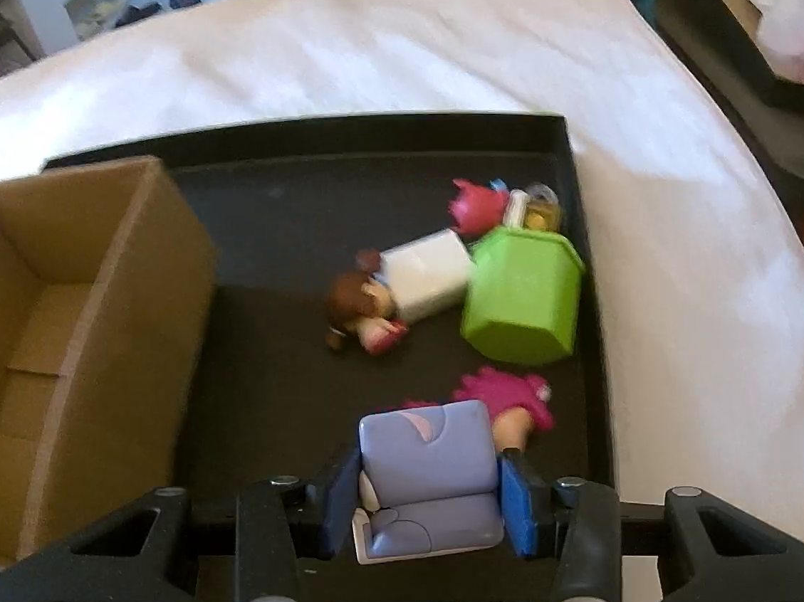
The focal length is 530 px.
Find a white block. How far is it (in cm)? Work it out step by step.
Location: (424, 272)
Edge pixels: (391, 290), (470, 258)
Size in the image = √((470 - 391)² + (290 - 258)²) = 85 px
Real size ≈ 4.5 cm
Distance from the camera = focal length × real size / size in the image = 530 × 4.5 / 85 = 28.1 cm
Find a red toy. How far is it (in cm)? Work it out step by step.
Location: (480, 208)
Edge pixels: (450, 203), (502, 217)
Size in the image = √((502 - 450)² + (217 - 203)²) = 54 px
Real size ≈ 3.0 cm
Distance from the camera = focal length × real size / size in the image = 530 × 3.0 / 54 = 29.4 cm
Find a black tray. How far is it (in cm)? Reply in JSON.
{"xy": [290, 198], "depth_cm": 32.8}
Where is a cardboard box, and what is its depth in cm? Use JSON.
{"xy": [37, 381], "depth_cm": 26.0}
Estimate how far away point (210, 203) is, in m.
0.333
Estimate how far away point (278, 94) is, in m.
0.422
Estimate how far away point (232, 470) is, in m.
0.237
